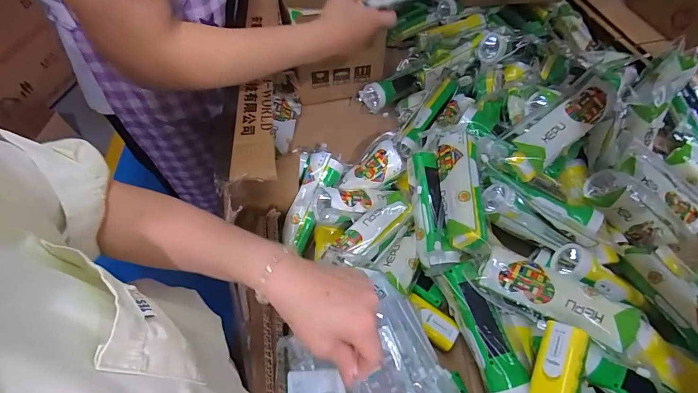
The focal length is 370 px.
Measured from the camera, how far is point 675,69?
1.947 feet

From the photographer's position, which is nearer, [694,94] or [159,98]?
[159,98]

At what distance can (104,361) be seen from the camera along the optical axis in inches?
7.49

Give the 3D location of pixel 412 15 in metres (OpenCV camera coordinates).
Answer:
(0.151, -0.428, 0.864)

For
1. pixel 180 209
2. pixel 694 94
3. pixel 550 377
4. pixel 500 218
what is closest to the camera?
pixel 180 209

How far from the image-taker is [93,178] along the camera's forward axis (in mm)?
305

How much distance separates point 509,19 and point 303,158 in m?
0.608

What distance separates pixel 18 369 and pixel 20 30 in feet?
6.459

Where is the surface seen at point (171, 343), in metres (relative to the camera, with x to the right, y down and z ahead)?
(-0.116, 0.096, 0.239)

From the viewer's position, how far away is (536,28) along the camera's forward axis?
86.2 cm

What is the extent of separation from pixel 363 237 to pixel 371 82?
13.88 inches

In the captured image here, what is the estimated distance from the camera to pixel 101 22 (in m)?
0.344

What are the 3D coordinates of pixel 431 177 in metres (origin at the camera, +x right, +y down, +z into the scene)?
(0.121, -0.027, 0.533)

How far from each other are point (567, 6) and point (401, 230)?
71.2 centimetres

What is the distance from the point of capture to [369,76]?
74.5 centimetres

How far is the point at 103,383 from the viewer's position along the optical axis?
0.184 meters

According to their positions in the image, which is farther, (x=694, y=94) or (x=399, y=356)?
(x=694, y=94)

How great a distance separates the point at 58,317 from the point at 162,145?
0.471 metres

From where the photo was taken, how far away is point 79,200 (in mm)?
291

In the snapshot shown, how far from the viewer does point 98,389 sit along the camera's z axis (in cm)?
18.0

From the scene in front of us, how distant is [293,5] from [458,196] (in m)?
0.638

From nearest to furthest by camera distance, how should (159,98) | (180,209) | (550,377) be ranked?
(180,209) < (550,377) < (159,98)

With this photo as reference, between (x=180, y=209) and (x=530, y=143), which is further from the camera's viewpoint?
(x=530, y=143)
